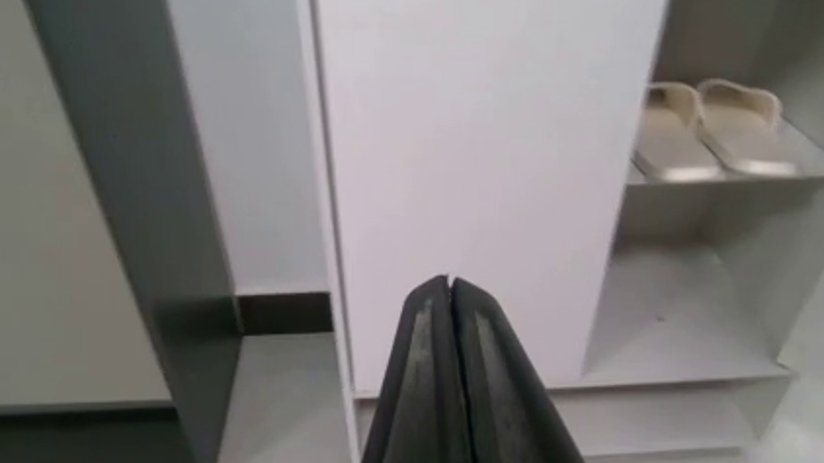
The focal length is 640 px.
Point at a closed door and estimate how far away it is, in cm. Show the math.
Position in the image: (481, 143)
Edges: (332, 182), (623, 182)
Size in the image = 623 - 332 = 291 px
Physical size ≈ 26.3 cm
Distance from the camera = focal length × physical size / size in the image = 640 × 26.3 / 291 = 57.8 cm
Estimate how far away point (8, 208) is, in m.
0.571
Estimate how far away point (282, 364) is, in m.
0.987
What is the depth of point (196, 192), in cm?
83.4
